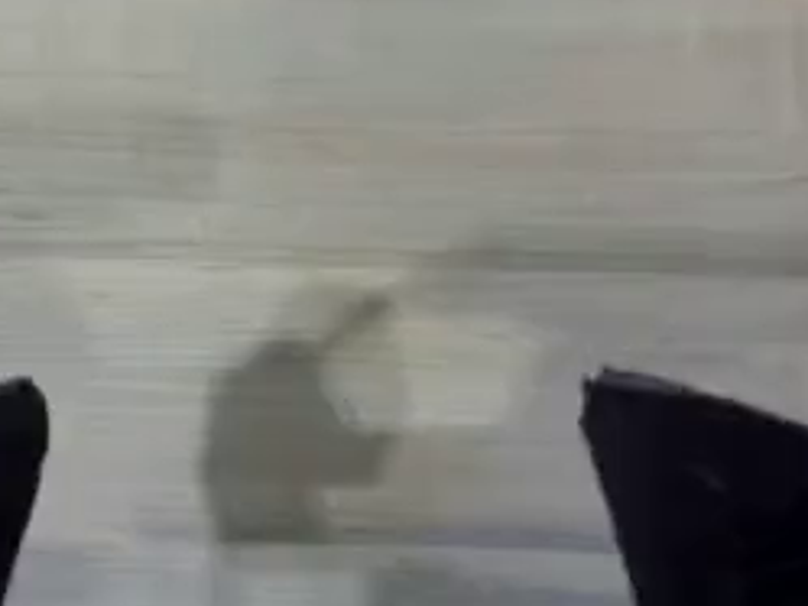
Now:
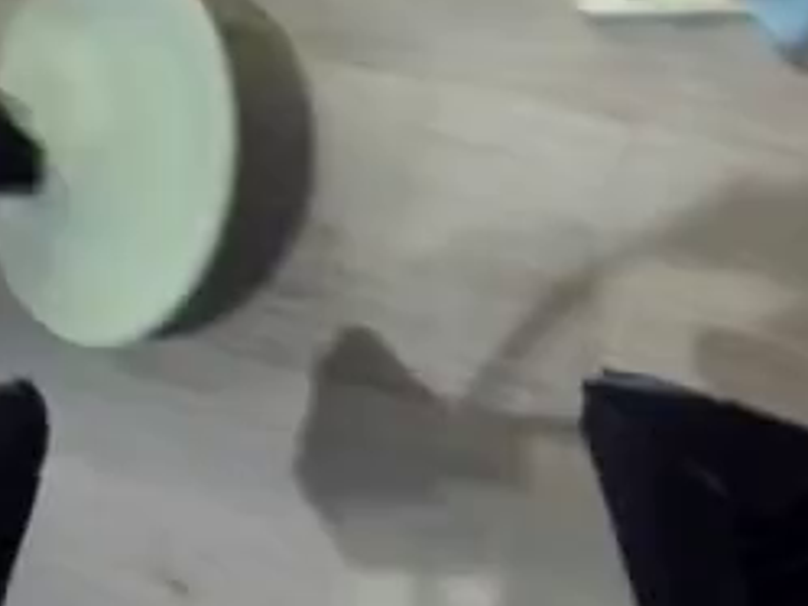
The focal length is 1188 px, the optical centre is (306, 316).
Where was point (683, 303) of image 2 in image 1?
[132, 118]
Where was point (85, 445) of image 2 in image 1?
out of view
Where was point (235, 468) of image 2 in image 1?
out of view
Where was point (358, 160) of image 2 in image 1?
out of view
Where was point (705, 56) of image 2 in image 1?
out of view
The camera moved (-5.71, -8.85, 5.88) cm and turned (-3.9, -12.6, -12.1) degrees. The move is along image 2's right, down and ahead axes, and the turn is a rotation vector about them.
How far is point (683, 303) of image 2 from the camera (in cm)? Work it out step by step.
Same point in image 1: (132, 118)
Lens distortion: small
Without the rotation = (132, 118) rotated by (3.9, 12.6, 12.1) degrees = (447, 30)
Parallax in y = 30 − 303 = -273 px
Pixels from centre = 30 − 316 = -286 px
Depth = (focal length × move down − pixels from centre × move ahead) / parallax = (1188 × (-8.85) − (-286) × 5.88) / (-273) = (-10513.8 − (-1681.68)) / (-273) = -8832.12 / (-273) = 32.4 cm
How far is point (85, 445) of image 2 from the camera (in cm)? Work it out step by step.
Same point in image 1: out of view, so can't triangulate
Depth ≈ 37.6 cm
